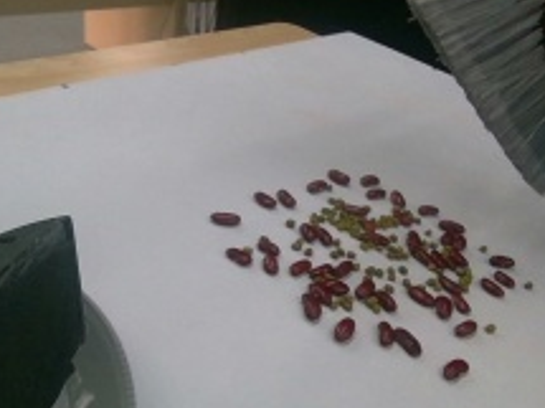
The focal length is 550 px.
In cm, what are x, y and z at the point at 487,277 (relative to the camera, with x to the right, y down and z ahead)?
(12.9, 4.4, 32.2)

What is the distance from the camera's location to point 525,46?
0.290m

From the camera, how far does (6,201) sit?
12.12 inches

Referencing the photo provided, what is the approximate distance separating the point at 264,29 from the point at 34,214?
1.600 feet

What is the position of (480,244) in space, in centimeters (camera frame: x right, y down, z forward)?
(13.5, 2.6, 35.0)

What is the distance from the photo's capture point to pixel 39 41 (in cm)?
160.8

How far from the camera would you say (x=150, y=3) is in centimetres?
178.0

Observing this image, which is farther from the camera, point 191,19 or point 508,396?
point 191,19

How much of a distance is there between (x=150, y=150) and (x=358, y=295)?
0.178 m

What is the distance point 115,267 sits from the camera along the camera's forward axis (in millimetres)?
278

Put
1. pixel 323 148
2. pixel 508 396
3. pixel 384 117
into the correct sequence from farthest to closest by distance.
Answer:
pixel 384 117, pixel 323 148, pixel 508 396

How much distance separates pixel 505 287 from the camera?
31.6 cm

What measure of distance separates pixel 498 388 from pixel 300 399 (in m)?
0.096

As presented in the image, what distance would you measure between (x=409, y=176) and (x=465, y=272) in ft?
0.368

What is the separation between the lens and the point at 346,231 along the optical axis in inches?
13.27

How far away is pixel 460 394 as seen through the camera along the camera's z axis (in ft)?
0.799

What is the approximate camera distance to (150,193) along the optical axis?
0.337 m

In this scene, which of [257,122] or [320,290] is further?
[257,122]

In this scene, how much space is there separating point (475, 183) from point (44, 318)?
39.2cm

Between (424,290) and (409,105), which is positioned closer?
(424,290)

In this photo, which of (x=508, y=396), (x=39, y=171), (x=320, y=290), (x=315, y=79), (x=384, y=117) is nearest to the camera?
(x=508, y=396)

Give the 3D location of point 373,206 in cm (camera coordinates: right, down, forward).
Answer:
(6.8, 0.2, 36.6)

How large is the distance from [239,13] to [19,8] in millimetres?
589
